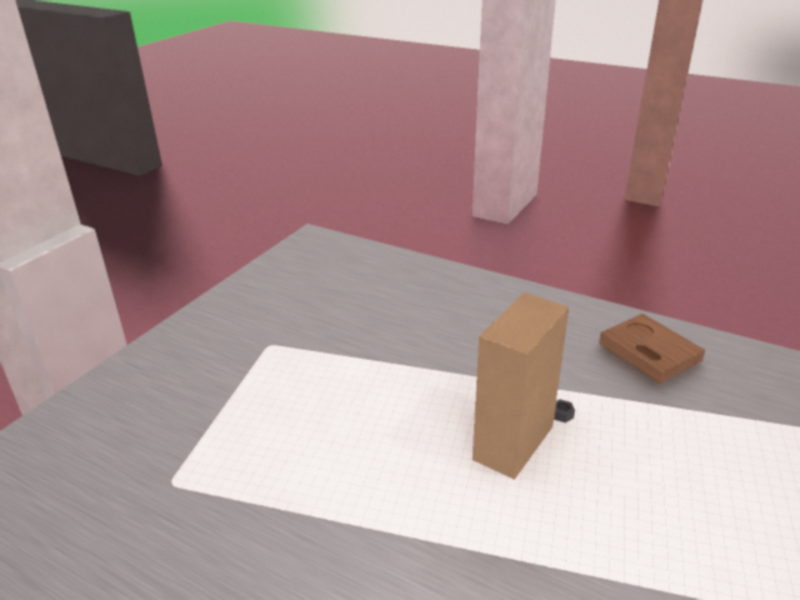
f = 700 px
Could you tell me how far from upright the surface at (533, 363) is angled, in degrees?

approx. 0°

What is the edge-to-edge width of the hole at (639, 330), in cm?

approx. 3.7cm

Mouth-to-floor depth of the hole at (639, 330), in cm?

approx. 0.4cm

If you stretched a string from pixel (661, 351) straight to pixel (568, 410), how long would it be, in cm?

approx. 17.3cm

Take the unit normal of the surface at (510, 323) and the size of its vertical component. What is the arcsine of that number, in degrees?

approx. 90°

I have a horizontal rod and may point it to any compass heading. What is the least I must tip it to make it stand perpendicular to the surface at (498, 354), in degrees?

approx. 0°

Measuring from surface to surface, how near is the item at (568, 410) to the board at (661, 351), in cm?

approx. 13.3cm

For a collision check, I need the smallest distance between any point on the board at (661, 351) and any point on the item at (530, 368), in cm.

approx. 17.3cm

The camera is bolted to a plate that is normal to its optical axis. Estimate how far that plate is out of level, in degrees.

approx. 57°

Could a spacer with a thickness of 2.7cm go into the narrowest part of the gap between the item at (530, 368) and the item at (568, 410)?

nope

